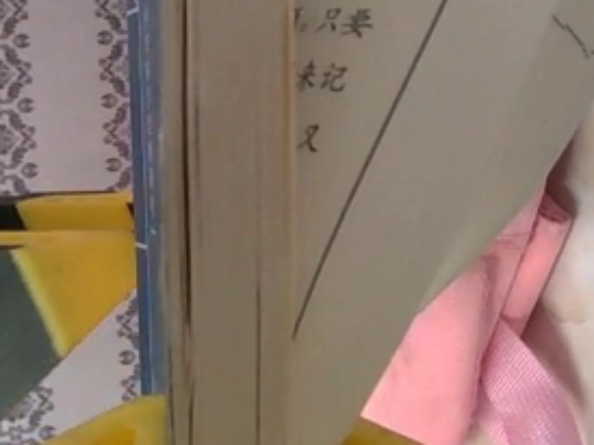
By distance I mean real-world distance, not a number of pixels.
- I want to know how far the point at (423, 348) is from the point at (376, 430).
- Measured point to point, the point at (423, 348) and the point at (376, 430) are 217 mm apart.
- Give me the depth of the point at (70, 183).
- The z-distance from the camera to the point at (70, 183) is 773 mm.
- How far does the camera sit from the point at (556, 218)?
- The distance between the lens and the point at (556, 218) is 275 mm.
